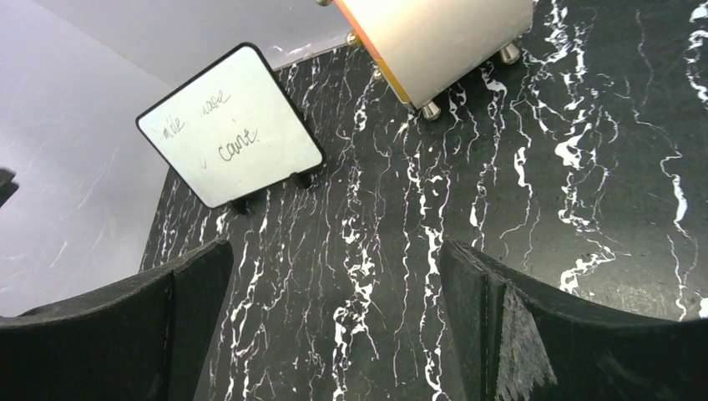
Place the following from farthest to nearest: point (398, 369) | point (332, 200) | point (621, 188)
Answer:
point (332, 200) > point (398, 369) > point (621, 188)

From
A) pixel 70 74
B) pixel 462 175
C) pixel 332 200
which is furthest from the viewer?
pixel 70 74

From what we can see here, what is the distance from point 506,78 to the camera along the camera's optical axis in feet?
1.609

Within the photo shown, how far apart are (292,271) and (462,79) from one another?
389 millimetres

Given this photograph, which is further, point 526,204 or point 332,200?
point 332,200

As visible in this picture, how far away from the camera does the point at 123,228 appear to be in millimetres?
839

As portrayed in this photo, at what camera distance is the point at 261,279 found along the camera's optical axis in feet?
1.999

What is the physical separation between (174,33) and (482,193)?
0.722 metres

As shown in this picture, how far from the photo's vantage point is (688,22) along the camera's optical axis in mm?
395

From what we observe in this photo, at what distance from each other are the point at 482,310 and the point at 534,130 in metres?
0.409

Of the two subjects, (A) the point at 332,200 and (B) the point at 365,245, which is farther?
(A) the point at 332,200

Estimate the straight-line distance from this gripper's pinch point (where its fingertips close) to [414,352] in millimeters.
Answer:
338

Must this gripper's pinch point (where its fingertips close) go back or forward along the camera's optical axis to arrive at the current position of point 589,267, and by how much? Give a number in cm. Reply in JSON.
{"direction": "forward", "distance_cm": 22.0}

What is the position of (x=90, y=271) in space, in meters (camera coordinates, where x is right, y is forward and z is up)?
(-0.575, 0.780, -0.145)

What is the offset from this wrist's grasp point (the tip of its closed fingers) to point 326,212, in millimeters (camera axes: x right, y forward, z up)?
(-37, 433, 4)

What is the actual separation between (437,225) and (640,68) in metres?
0.290

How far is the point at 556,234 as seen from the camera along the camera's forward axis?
396mm

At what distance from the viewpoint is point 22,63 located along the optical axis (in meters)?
0.704

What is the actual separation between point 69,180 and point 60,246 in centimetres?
13.7

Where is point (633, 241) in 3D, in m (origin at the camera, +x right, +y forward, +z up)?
(0.278, 0.357, -0.037)

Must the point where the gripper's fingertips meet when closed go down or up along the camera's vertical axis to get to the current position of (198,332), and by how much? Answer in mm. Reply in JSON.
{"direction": "down", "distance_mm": 24}

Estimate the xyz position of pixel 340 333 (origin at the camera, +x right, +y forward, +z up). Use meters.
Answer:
(-0.020, 0.498, -0.178)

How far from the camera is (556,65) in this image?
45.8 cm

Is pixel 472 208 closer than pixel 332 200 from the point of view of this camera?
Yes

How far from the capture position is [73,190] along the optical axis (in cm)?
76.2

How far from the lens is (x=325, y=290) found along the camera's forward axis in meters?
0.533

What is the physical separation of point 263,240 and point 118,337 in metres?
0.575
